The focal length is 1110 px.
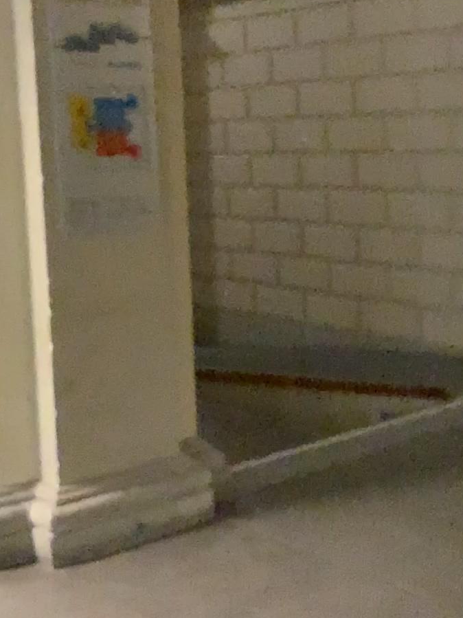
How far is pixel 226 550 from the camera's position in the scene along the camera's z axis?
13.6 ft

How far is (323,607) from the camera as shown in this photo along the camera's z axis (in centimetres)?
361

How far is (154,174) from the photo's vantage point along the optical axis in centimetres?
425

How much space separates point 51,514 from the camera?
4178mm

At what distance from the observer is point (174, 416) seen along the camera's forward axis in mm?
4510

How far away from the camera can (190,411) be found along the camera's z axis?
15.2ft

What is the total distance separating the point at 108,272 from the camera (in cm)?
423
